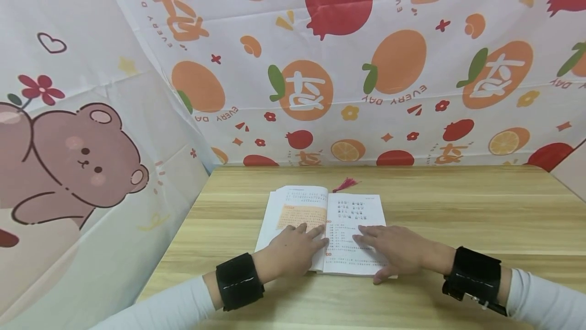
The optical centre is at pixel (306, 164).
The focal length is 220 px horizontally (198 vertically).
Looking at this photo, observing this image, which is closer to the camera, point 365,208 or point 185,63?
point 185,63

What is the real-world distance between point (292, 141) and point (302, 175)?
0.412 ft

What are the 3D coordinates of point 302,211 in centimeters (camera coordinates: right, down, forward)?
(-1.0, 12.5, 51.4)

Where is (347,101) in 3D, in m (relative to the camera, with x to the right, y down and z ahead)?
(0.096, -0.163, 0.507)

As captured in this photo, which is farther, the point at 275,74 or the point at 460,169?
the point at 460,169

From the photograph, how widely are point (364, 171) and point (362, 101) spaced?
25.3 cm

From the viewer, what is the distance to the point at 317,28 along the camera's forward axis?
0.395m

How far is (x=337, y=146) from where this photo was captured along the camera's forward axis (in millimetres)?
613

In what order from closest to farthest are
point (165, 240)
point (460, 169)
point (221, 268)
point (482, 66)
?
point (221, 268) < point (482, 66) < point (165, 240) < point (460, 169)

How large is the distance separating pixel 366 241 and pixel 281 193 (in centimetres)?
25.1

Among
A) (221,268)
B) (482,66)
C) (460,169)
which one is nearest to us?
(221,268)

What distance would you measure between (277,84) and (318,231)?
1.173 ft

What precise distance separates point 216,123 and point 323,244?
1.375 feet

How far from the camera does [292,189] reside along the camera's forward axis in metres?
0.575

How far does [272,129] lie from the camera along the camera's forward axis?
0.570m

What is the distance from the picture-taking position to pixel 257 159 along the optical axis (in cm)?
67.6

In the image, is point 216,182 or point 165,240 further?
point 216,182

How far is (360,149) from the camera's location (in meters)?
0.622

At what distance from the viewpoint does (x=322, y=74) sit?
459 millimetres

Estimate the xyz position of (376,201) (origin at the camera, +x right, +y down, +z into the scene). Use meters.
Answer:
(0.178, 0.106, 0.553)

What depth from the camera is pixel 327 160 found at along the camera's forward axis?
66.8 cm

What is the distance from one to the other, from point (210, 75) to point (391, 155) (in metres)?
0.527

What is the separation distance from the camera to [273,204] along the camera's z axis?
1.801 ft
